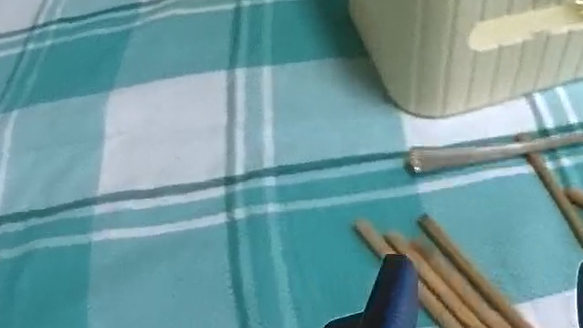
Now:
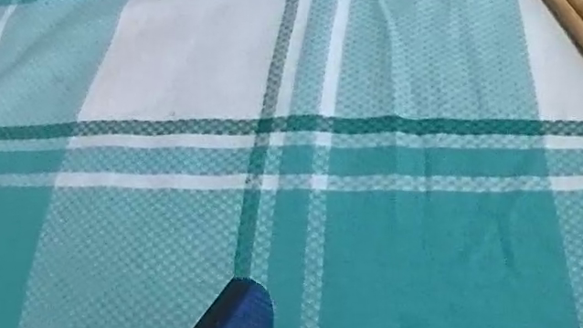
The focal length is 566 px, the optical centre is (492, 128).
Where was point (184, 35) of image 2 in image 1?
out of view
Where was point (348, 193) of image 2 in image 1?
out of view
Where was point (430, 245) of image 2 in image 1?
out of view
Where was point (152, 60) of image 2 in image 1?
out of view
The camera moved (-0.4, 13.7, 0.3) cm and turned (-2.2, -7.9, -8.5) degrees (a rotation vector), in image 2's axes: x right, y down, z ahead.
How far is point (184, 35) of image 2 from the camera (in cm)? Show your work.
In image 1: out of view, so can't triangulate
Depth by eye: about 19.9 cm
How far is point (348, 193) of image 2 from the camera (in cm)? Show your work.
In image 1: out of view, so can't triangulate
Depth by eye: about 16.9 cm
